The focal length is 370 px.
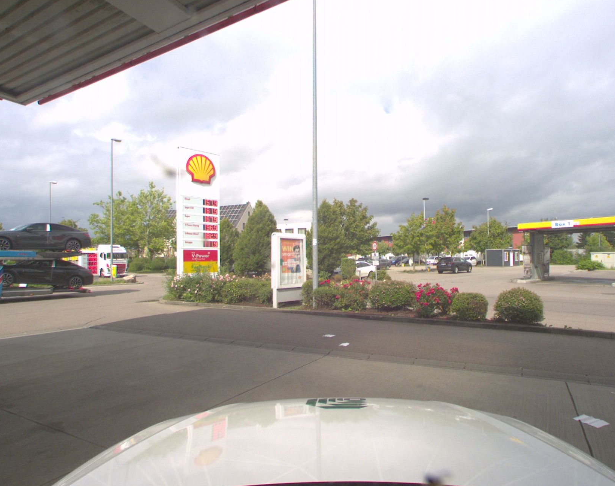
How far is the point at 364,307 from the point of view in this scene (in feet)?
35.7

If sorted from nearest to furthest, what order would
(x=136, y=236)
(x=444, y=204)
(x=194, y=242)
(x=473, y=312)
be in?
(x=473, y=312), (x=194, y=242), (x=444, y=204), (x=136, y=236)

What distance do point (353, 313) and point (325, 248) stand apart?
16.3 meters

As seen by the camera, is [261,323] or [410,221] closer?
[261,323]

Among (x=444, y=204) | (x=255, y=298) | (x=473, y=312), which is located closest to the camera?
(x=473, y=312)

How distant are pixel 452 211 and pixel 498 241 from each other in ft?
52.4

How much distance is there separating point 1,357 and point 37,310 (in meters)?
8.83

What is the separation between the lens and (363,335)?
7639 millimetres

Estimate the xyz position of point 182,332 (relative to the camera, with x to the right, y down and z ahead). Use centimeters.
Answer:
(-288, 207, 872)

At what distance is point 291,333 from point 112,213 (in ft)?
244

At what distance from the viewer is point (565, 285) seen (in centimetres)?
1934

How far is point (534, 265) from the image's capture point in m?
23.1

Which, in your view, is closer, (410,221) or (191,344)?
(191,344)

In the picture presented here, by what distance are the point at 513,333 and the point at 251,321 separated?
6375 millimetres

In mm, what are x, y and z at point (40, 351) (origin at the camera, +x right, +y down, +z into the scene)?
(-5080, 2058, 7291)

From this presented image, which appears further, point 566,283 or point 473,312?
point 566,283

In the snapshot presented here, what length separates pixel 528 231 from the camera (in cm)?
2240

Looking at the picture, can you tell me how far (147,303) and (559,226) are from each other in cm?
2233

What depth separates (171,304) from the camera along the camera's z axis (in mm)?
15457

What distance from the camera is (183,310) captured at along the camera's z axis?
43.4 feet

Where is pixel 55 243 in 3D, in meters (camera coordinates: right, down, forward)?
(-12.23, 0.07, 18.80)

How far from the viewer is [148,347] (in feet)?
23.8

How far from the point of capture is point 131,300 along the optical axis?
1812cm
